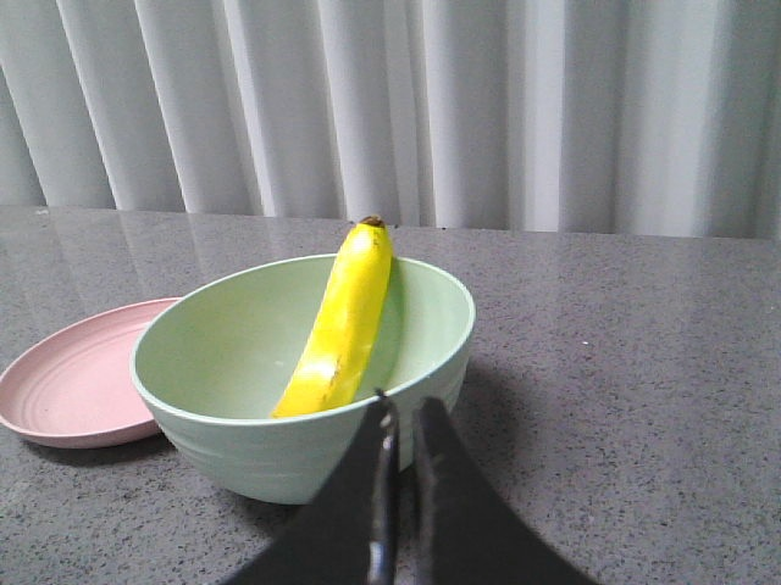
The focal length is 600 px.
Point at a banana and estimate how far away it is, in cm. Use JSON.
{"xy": [330, 371], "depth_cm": 37.5}
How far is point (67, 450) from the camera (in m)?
0.417
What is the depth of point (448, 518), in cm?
7.4
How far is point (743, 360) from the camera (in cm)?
43.3
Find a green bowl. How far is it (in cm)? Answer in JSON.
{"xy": [212, 362], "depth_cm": 40.0}
